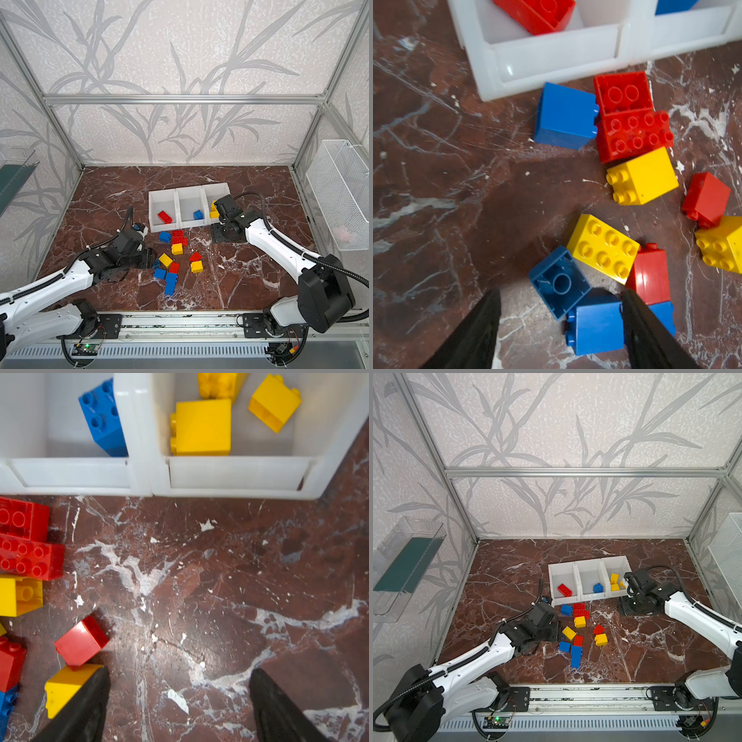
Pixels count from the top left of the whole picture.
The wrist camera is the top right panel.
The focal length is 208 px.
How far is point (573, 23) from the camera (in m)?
0.188
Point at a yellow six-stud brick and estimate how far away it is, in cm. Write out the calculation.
Pixel: (604, 247)
Edge pixels: (593, 267), (615, 228)
Span in pixels = sqrt((615 - 593)**2 + (267 - 228)**2) = 45 px
Physical span ~ 3.2 cm
Depth = focal length * physical span / span in pixels = 208 * 3.2 / 45 = 14.8 cm
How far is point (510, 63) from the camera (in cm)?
13.0
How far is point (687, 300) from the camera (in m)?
0.194
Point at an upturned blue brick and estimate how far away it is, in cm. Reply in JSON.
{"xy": [558, 283], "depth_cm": 14.9}
